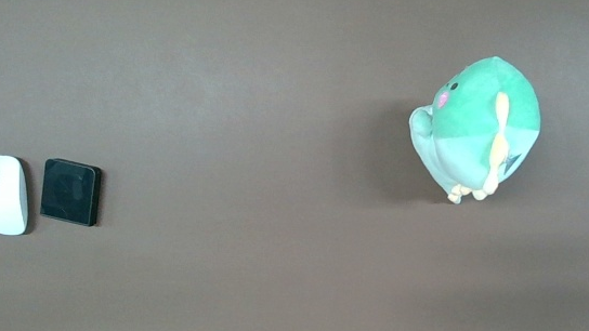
1. Width of the phone please. Round it.
8 cm
2. need distance the phone at x=70, y=192 to the mouse at x=9, y=195
Round it.
9 cm
3. Along the viewing direction, how far away is the phone? Round it.
58 cm
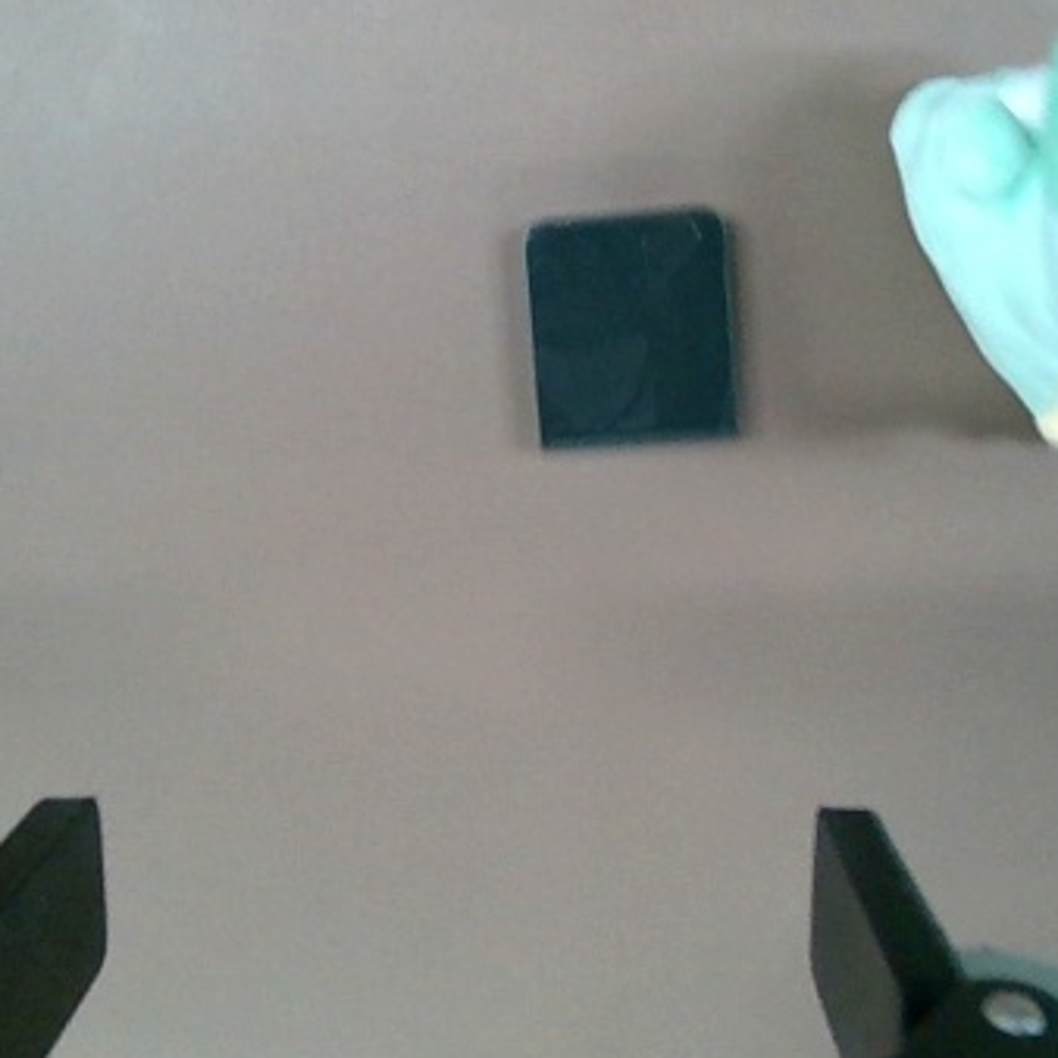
4. Along the viewing direction, how far away is the phone? Round it.
43 cm
